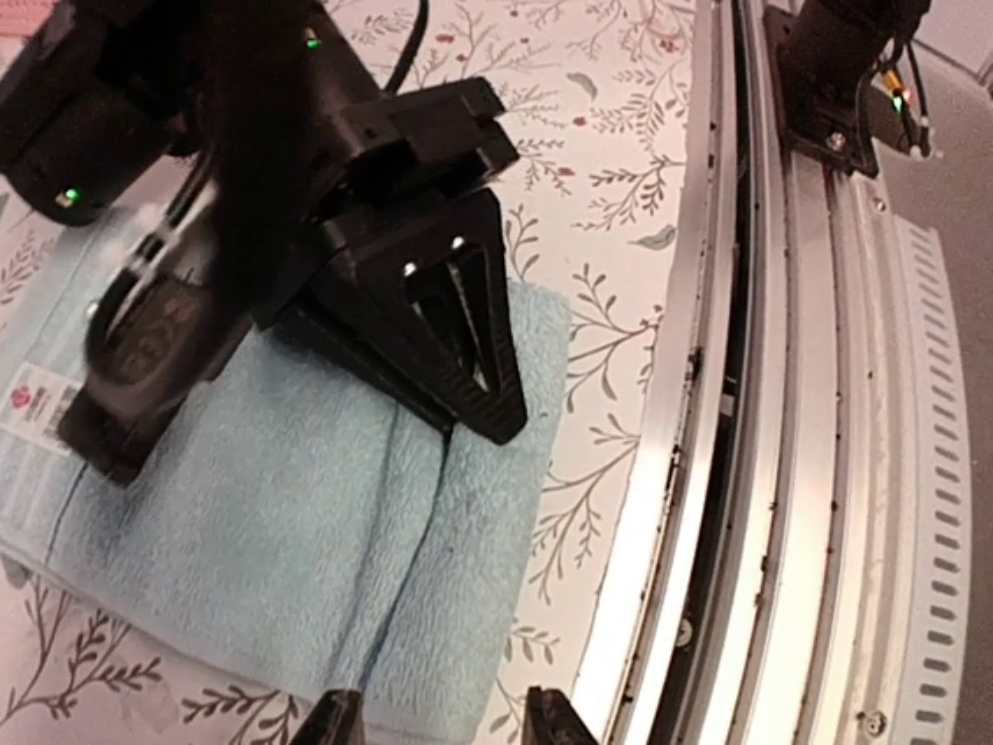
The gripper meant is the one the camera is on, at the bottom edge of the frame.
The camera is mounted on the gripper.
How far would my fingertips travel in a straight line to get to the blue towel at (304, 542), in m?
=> approximately 0.103 m
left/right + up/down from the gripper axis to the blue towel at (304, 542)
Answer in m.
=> 0.045 m to the left / 0.031 m down
